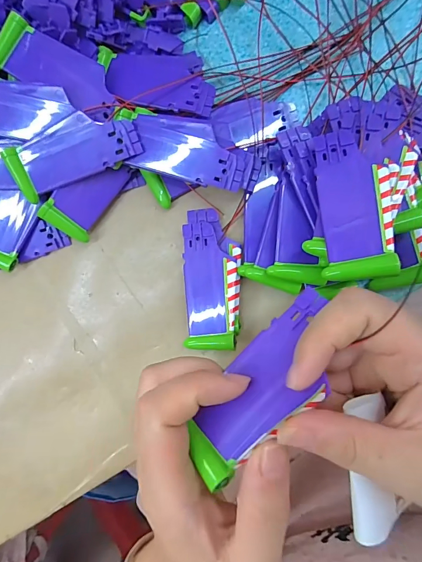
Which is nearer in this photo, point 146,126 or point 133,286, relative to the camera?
point 146,126

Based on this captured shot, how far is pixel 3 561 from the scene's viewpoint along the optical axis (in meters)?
0.590

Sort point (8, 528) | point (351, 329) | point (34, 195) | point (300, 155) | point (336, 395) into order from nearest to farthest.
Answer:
point (351, 329)
point (336, 395)
point (300, 155)
point (34, 195)
point (8, 528)

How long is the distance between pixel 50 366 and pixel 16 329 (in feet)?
0.135

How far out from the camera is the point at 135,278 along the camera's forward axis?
270mm

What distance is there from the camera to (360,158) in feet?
0.668

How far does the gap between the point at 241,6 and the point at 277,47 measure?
1.50 inches

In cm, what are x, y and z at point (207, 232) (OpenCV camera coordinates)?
(-0.3, -3.5, 25.2)

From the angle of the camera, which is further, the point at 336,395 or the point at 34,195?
the point at 34,195

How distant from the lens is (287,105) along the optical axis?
24.3 cm

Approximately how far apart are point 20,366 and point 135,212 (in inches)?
6.21

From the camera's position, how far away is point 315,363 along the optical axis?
0.137 metres

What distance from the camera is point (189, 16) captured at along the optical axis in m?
0.241

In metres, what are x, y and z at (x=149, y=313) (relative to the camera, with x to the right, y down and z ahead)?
(-0.047, 0.025, 0.271)

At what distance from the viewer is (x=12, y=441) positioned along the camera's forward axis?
291mm

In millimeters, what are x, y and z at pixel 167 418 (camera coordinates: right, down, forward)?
(-17, 54, 138)

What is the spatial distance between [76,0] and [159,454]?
27.6 centimetres

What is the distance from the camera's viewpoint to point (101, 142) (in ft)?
0.754

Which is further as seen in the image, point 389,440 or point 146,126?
point 146,126

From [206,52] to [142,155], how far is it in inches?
3.58

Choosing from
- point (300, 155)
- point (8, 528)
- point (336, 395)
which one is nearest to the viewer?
point (336, 395)

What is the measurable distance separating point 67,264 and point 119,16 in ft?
0.594

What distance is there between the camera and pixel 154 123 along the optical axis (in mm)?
232
